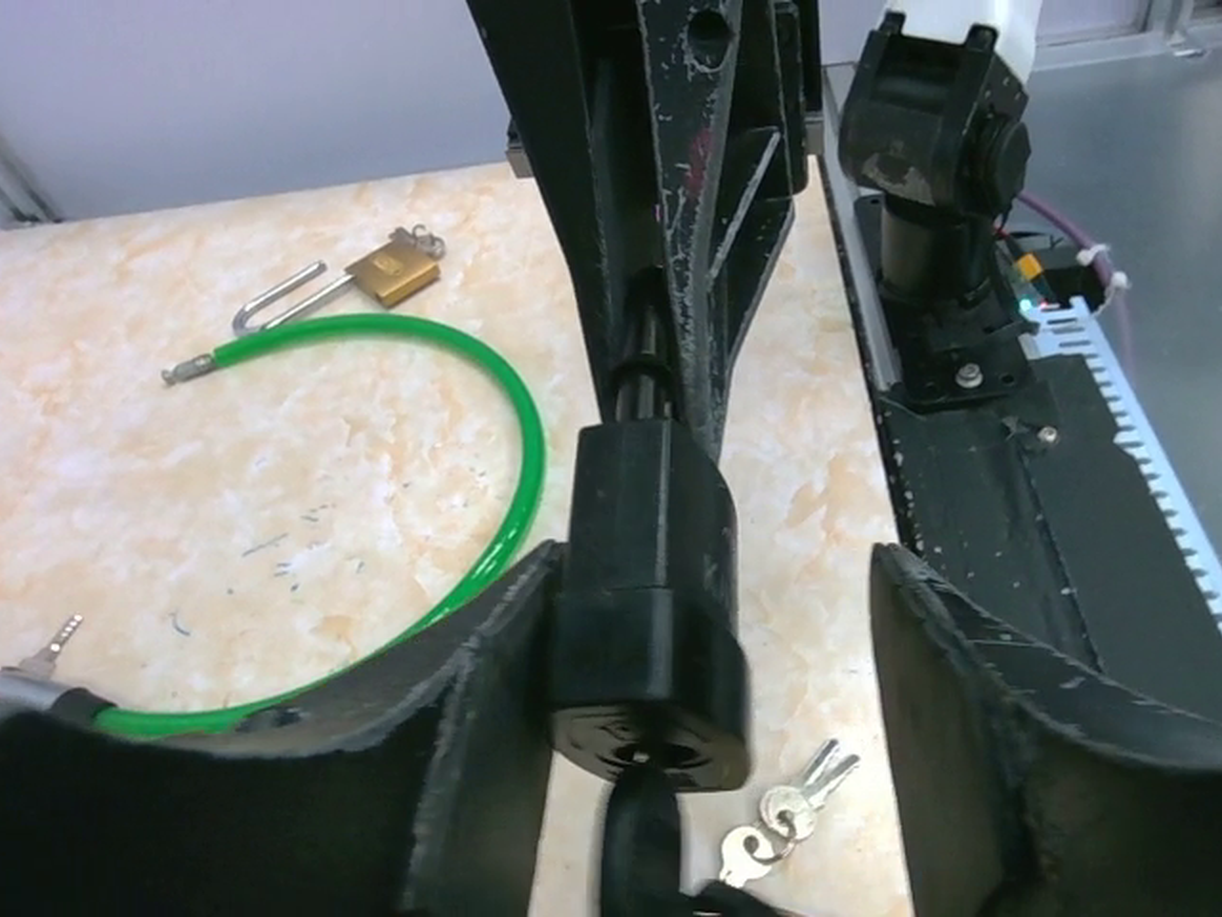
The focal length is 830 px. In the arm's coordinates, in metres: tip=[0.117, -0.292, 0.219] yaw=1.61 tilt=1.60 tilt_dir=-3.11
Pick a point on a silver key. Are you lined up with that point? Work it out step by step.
Silver key: at (751, 854)
Spot straight below the gripper: (721, 565)
Error right in the image: about -0.024 m, after correcting for the viewing angle (in raw pixels, the point is right of the landing spot)
Error up in the image: about 0.011 m, after correcting for the viewing angle (in raw pixels, the point is below the landing spot)
Image right, in the arm's axes = (cos(yaw), sin(yaw)) = (cos(1.61), sin(1.61)) = (-0.039, 0.999)
Image up, in the arm's axes = (-sin(yaw), cos(yaw)) = (-0.999, -0.039)
Move = error right * image right + error up * image up = -0.024 * (-0.039, 0.999) + 0.011 * (-0.999, -0.039) = (-0.010, -0.024) m
New position = tip + move = (0.117, -0.292) + (-0.010, -0.024) = (0.107, -0.316) m
Distance to move = sqrt((-0.010)^2 + (-0.024)^2) = 0.026 m
Lined up (within 0.02 m)? 0.026 >= 0.02, so no
